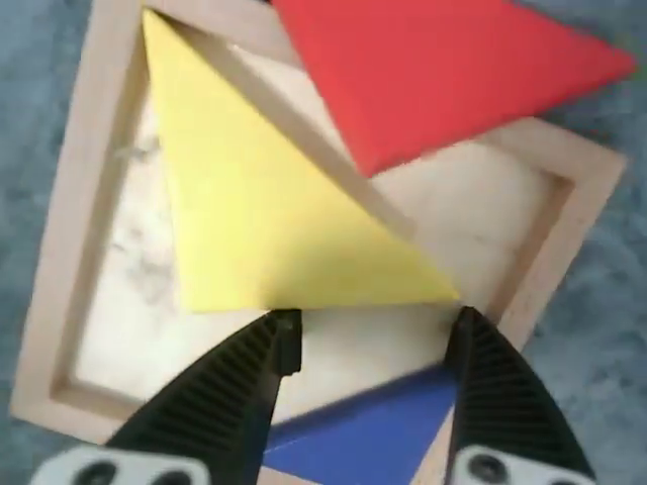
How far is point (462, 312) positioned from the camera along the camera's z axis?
4.79 inches

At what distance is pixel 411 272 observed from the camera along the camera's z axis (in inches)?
4.72

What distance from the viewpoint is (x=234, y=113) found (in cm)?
10.8

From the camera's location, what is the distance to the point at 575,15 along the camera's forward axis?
0.105m

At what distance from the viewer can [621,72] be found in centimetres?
10.2

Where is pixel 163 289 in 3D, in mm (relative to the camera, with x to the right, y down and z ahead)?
(-46, 13, 124)

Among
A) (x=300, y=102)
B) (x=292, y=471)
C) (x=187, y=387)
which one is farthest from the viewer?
(x=292, y=471)

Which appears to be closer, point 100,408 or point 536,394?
point 536,394

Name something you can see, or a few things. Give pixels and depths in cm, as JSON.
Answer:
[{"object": "yellow triangle", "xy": [254, 212], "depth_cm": 11.6}, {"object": "red triangle", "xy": [435, 71], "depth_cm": 10.0}]

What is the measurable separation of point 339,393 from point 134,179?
0.082m

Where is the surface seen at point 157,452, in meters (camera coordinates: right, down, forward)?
(-0.030, 0.035, 0.077)

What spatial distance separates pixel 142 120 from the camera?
0.370 feet

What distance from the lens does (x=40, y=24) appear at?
0.107 metres

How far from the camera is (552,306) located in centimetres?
12.6

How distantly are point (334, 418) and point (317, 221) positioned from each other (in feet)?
0.193

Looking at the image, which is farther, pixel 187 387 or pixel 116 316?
pixel 116 316

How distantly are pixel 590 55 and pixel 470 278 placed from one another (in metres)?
0.059

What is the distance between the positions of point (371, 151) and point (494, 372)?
0.179 ft
